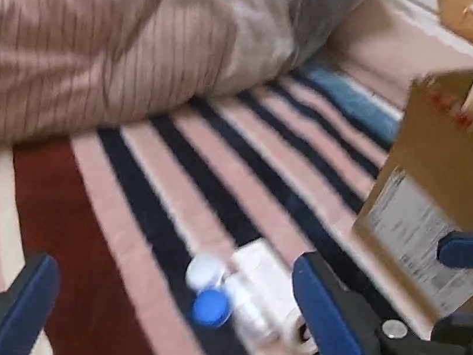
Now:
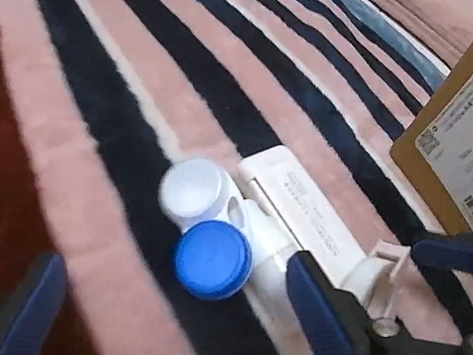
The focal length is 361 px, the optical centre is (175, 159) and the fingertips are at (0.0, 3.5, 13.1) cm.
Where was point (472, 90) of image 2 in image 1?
[395, 181]
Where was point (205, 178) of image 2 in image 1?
[208, 265]
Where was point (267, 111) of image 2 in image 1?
[256, 216]
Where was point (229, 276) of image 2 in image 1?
[218, 315]
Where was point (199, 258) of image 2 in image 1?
[204, 308]
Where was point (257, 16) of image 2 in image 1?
[258, 138]
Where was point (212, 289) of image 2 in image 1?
[211, 322]
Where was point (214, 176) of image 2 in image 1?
[213, 264]
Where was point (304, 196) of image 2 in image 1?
[269, 270]
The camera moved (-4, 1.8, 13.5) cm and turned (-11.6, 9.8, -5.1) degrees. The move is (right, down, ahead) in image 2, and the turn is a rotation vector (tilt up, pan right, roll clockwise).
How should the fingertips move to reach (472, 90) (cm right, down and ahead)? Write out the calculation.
Same point in image 1: (395, 181)
Lens distortion: too large to triangulate
Depth: about 15.9 cm
Right of the camera: about 17.9 cm
Down from the camera: about -4.1 cm
From the fingertips = (right, down, depth) - fingertips = (17.9, -4.1, 15.9) - (0.0, 3.5, 13.1) = (17.9, -7.6, 2.8) cm
Is that point where the fingertips would close? no
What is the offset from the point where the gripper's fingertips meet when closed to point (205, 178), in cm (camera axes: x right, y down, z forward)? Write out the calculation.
Same point in image 1: (208, 265)
Lens distortion: small
Without the rotation = (208, 265) rotated by (11.6, -9.8, 5.1) degrees = (140, 189)
Parallax in x = 140 - 205 = -65 px
Pixels from centre = 140 - 175 = -35 px
Depth = (focal length * move right - pixels from centre * move ahead) / parallax = (361 * (-4) - (-35) * 13.5) / (-65) = (-1444 - (-472.5)) / (-65) = -971.5 / (-65) = 14.9 cm
Right of the camera = (x - centre x) * depth / focal length = (205 - 175) * 14.9 / 361 = 1.2 cm
Down from the camera = (y - centre y) * depth / focal length = (178 - 159) * 14.9 / 361 = 0.8 cm
From the fingertips = (right, down, depth) - fingertips = (1.2, 0.8, 14.9) - (0.0, 3.5, 13.1) = (1.2, -2.7, 1.8) cm
Is that point where the fingertips would close? no
